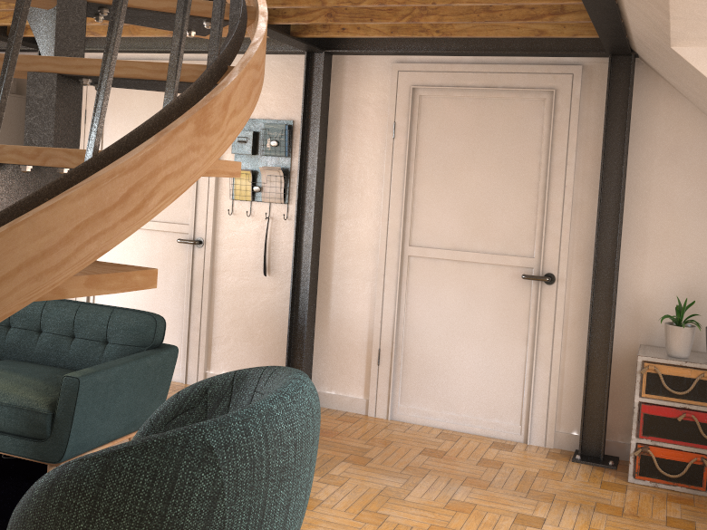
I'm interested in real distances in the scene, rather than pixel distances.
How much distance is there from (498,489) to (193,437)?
257 centimetres

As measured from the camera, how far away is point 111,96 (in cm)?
594

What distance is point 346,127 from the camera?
17.3 ft

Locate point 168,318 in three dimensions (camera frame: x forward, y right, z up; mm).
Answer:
(5885, -1337, -382)

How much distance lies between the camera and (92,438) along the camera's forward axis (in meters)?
3.85

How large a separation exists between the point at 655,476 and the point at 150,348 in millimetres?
2767

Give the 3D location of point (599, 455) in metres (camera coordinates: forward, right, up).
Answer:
(4.73, 1.44, -1.11)

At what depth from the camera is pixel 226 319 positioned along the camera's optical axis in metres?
5.72

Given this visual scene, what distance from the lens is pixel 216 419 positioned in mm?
2045

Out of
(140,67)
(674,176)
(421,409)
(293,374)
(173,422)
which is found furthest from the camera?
(421,409)

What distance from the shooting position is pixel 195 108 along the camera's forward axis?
1.67 meters

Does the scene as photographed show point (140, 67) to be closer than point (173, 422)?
Yes

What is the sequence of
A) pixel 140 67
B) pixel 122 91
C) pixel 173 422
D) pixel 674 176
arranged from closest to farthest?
pixel 140 67 → pixel 173 422 → pixel 674 176 → pixel 122 91

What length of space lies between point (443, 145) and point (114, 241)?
374 cm

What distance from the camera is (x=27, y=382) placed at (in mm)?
3947

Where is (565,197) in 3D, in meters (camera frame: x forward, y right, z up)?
(4.74, 1.26, 0.40)

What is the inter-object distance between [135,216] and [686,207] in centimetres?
379

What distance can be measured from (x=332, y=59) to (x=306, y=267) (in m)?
1.39

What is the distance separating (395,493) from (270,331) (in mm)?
1843

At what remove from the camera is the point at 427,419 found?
519 centimetres

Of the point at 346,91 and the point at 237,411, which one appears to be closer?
the point at 237,411

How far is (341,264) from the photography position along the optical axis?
535 centimetres

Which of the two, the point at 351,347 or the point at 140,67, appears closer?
the point at 140,67
